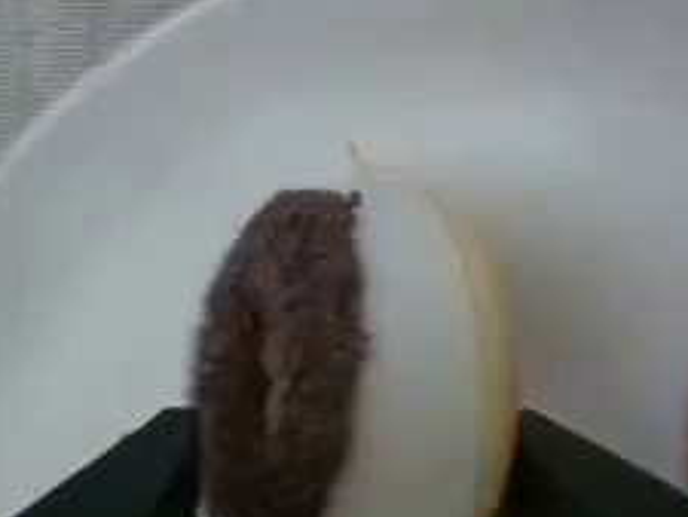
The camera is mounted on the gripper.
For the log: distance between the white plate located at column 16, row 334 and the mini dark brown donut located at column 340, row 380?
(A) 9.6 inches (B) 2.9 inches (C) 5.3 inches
B
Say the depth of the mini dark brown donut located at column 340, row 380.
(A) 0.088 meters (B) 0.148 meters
A
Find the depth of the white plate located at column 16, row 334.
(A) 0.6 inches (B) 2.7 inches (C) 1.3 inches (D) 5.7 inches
D
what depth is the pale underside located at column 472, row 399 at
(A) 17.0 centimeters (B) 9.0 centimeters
B
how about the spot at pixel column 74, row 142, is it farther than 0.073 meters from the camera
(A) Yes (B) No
A
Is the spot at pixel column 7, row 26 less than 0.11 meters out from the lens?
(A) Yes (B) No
B
